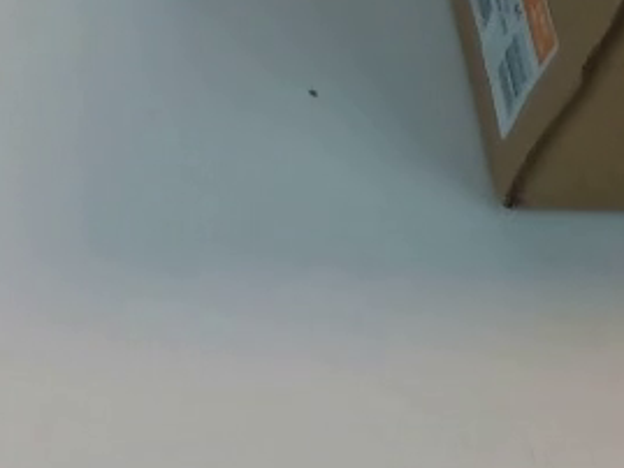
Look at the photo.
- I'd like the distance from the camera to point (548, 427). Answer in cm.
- The range from the camera to point (548, 427) is 41.4 cm.
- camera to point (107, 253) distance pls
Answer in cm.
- The depth of point (107, 253) is 41.1 cm.
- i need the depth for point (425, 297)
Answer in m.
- The depth of point (425, 297) is 0.427 m.
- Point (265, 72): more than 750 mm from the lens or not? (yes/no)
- No
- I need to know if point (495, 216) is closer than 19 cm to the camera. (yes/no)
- No
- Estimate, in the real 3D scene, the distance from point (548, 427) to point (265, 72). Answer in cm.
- distance from point (548, 427) to point (265, 72) is roughly 14.4 cm
